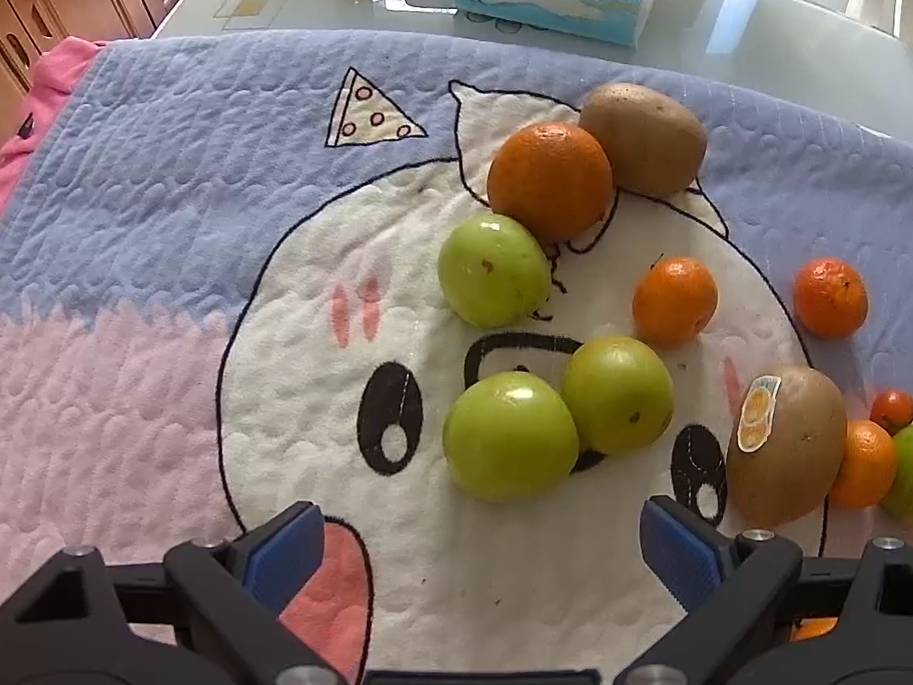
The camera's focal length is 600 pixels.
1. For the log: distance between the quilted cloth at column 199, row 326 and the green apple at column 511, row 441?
About 15.8 centimetres
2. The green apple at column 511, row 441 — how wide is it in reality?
About 4.8 centimetres
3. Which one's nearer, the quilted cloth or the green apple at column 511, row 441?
The green apple
